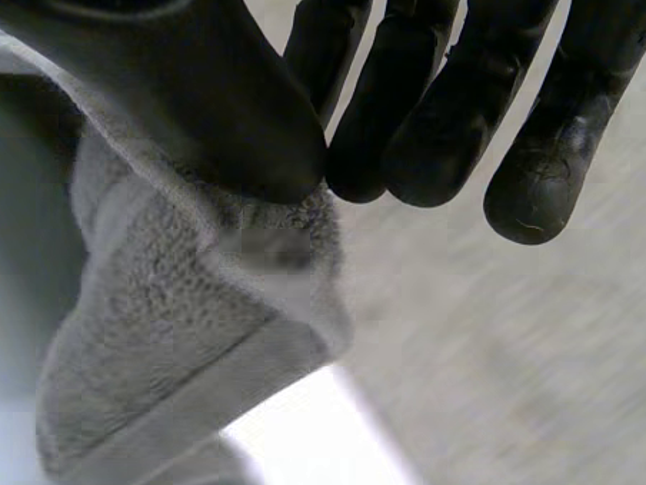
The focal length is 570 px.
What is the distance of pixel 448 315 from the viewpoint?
0.60 metres

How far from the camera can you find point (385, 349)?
0.63 metres

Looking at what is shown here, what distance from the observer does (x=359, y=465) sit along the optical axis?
0.54 meters

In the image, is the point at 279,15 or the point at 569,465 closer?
the point at 569,465

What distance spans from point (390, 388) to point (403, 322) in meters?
0.07

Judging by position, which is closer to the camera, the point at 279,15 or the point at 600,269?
the point at 600,269

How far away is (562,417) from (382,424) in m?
0.19

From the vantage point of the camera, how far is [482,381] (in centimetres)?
58.5

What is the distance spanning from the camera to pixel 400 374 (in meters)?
0.62

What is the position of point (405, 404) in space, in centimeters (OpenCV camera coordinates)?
(9.1, 17.9, 61.7)

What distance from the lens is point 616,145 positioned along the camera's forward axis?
1.774 feet

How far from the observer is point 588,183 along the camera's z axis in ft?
1.81

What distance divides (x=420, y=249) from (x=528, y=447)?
23.2 centimetres

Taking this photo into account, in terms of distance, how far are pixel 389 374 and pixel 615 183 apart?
308 mm

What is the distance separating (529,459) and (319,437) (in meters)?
0.22

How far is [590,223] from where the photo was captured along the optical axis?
548 millimetres

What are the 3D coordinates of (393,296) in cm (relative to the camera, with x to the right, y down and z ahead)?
(8.0, 6.1, 62.8)

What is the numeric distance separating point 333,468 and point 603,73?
18.18 inches

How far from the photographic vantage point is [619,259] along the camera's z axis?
0.54m

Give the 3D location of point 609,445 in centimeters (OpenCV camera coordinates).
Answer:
(28.0, 19.9, 53.2)
